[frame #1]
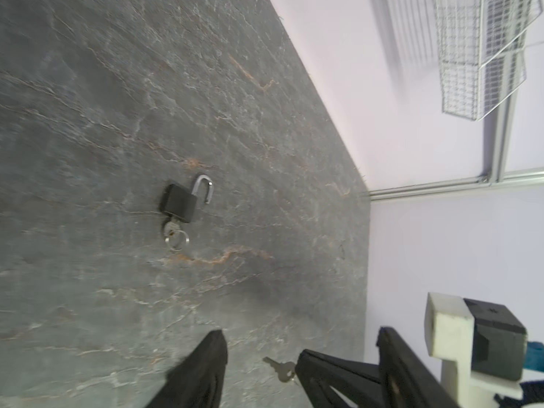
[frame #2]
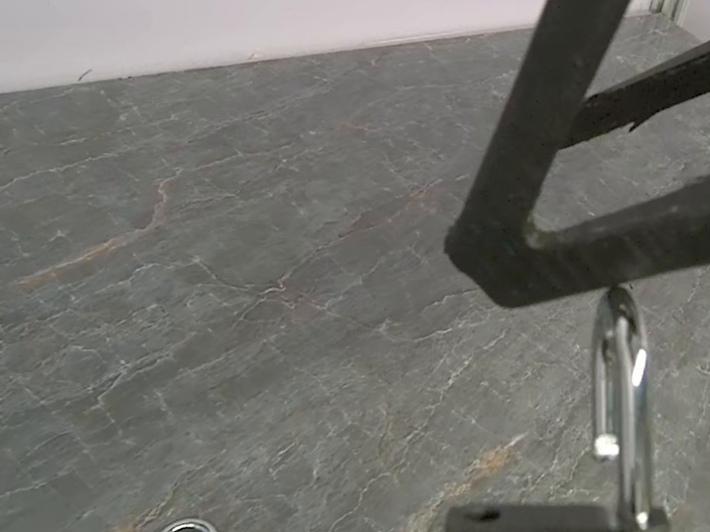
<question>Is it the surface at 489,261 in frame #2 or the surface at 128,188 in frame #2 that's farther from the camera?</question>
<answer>The surface at 128,188 in frame #2.</answer>
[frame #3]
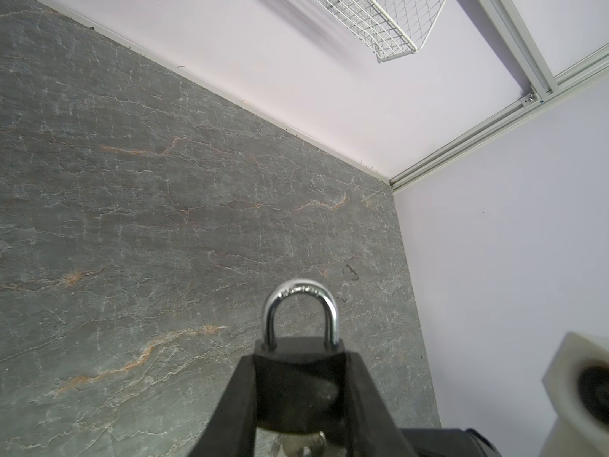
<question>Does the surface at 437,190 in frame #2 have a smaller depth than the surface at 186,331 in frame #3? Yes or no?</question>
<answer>No.</answer>
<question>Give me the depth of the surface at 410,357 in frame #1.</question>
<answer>7.2 cm.</answer>
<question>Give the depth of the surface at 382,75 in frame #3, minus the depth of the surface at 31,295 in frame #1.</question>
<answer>35.4 cm.</answer>
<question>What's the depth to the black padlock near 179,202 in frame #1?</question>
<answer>26.5 cm.</answer>
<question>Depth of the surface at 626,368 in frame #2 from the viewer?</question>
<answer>9.1 cm.</answer>
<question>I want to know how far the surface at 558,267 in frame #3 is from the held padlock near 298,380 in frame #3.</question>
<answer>66.2 cm.</answer>
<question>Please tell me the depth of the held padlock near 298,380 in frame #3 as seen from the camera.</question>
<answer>8.3 cm.</answer>
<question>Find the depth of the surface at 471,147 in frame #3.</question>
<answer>69.4 cm.</answer>
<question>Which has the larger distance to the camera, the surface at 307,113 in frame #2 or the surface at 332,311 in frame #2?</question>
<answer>The surface at 307,113 in frame #2.</answer>
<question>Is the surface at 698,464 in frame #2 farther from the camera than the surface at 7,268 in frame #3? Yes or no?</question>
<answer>Yes.</answer>
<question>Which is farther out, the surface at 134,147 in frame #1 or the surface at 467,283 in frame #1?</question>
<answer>The surface at 467,283 in frame #1.</answer>
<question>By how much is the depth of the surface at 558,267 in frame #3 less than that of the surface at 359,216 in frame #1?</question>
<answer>26.0 cm.</answer>
